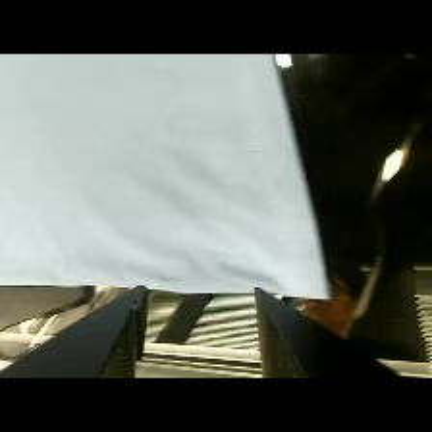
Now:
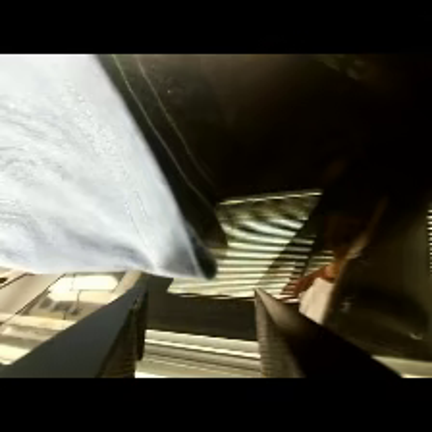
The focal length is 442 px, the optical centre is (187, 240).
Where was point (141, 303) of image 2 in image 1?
on the gripper
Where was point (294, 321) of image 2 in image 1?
on the gripper
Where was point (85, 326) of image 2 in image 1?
on the gripper
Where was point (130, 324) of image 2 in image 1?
on the gripper
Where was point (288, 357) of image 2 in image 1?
on the gripper
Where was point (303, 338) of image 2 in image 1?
on the gripper
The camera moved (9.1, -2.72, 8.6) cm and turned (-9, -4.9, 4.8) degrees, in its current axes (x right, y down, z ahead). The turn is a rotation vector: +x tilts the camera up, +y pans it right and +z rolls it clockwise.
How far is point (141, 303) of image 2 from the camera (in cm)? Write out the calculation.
Same point in image 1: it moves with the camera, so can't triangulate
Depth by eye: about 15.5 cm
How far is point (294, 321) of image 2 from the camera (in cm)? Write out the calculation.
Same point in image 1: it moves with the camera, so can't triangulate
Depth by eye: about 12.8 cm
